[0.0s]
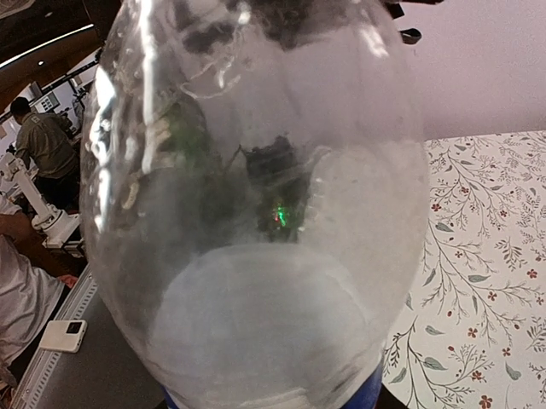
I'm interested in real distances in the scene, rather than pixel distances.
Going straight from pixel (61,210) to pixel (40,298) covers 12.5 inches.
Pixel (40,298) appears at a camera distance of 28.8 inches.
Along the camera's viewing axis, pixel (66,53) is 130.9 inches out.
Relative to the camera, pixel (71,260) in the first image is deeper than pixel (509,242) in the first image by 17.7 inches.
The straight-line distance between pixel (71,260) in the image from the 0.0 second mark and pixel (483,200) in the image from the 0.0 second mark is 44.5 inches.
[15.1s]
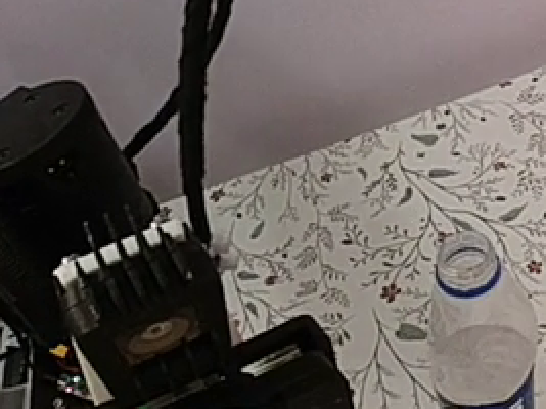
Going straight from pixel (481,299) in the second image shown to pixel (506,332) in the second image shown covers 1.1 inches.
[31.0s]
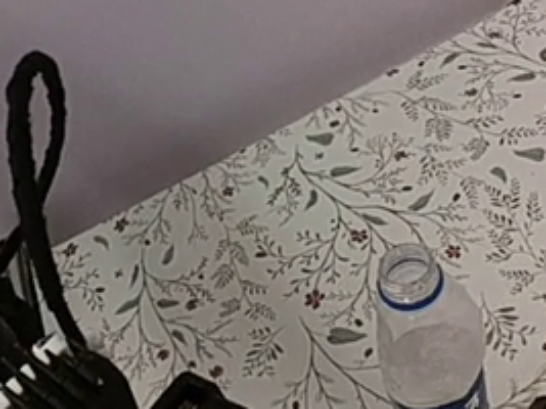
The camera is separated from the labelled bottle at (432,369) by 13.2 inches.
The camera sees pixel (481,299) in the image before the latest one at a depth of 12.0 inches.
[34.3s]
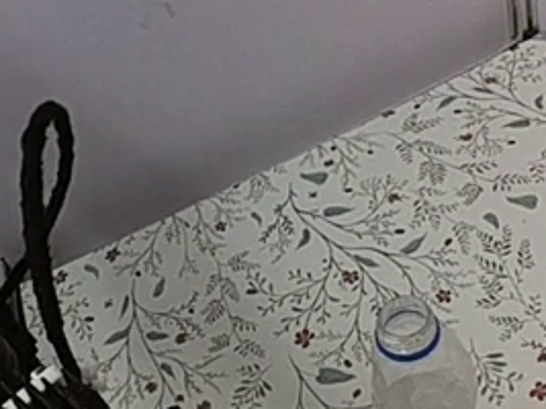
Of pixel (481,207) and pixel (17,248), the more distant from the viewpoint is pixel (17,248).
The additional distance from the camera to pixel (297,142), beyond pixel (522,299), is 11.2 inches.
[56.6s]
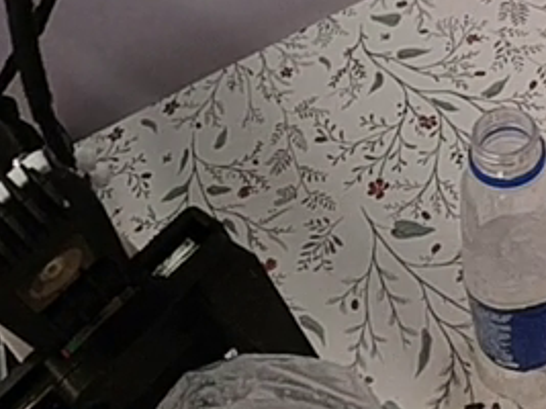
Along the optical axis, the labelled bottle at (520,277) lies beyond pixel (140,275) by 3.3 inches.
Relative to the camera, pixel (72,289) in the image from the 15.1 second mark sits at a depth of 5.8 inches.
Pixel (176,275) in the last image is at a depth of 8.0 inches.
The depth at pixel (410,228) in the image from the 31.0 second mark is 24.6 inches.
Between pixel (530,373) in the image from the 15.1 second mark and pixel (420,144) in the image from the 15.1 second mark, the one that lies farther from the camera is pixel (420,144) in the image from the 15.1 second mark.
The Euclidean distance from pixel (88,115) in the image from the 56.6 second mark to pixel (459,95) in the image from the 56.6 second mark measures 16.1 inches.
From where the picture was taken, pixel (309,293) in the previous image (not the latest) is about 25.2 inches away.
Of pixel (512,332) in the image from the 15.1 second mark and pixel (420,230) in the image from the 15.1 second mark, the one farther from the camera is pixel (420,230) in the image from the 15.1 second mark.
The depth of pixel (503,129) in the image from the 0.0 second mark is 22.8 inches.
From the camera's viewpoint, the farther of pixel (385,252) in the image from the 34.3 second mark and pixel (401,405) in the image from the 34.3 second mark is pixel (385,252) in the image from the 34.3 second mark.
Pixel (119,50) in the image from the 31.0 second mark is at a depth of 27.9 inches.
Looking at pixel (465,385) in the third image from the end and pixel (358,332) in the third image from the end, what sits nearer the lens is pixel (465,385) in the third image from the end.
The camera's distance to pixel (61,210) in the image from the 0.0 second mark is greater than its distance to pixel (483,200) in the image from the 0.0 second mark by 15.4 inches.
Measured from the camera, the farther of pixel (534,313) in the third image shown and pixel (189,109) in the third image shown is pixel (189,109) in the third image shown.
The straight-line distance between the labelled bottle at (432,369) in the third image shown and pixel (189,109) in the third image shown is 20.4 inches.
